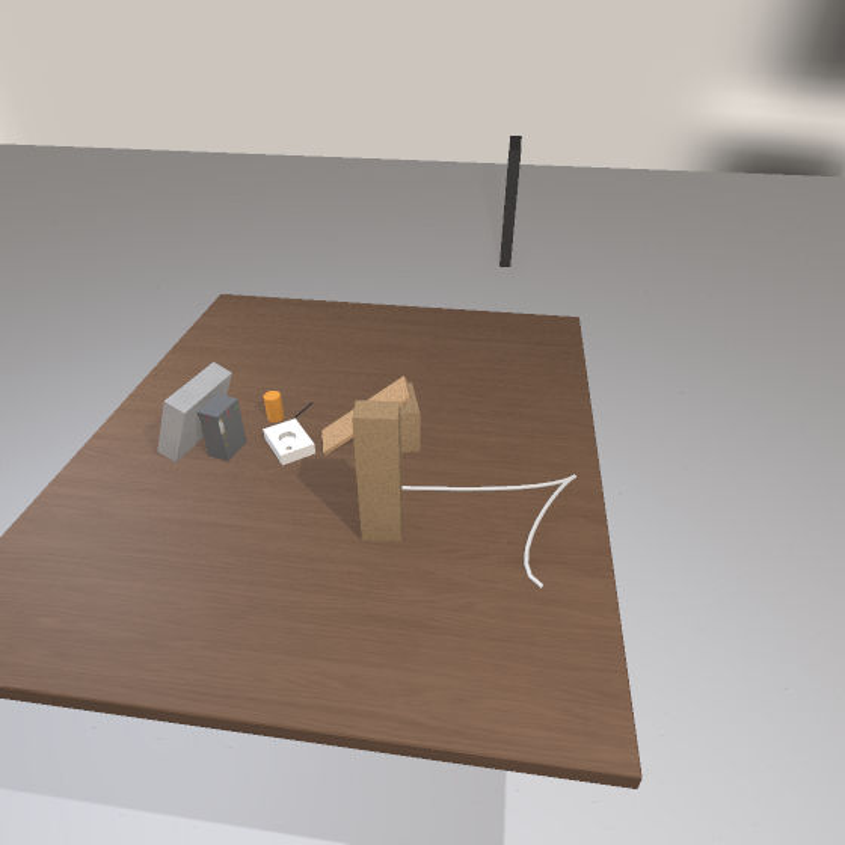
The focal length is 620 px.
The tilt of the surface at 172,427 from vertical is 1°.
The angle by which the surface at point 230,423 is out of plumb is 0°.
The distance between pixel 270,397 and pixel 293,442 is 11.2 centimetres.
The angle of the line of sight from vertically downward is 53°.
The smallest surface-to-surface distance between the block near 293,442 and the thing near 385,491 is 19.0 centimetres.
